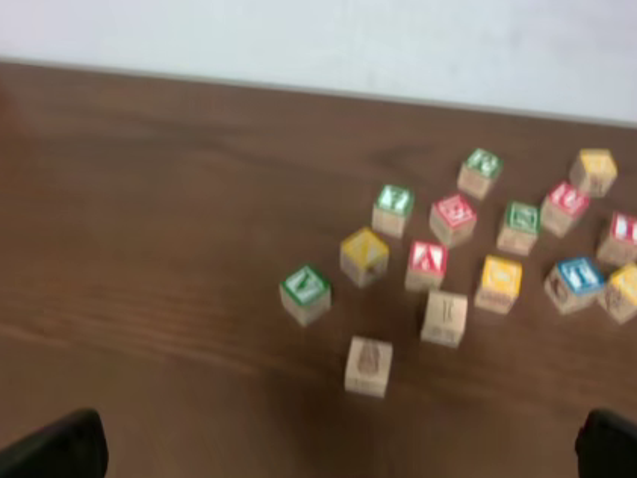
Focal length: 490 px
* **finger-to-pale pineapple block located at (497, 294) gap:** 326 mm
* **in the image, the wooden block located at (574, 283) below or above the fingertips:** above
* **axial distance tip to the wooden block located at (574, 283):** 277 mm
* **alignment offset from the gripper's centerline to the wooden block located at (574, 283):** 190 mm to the right, 116 mm down
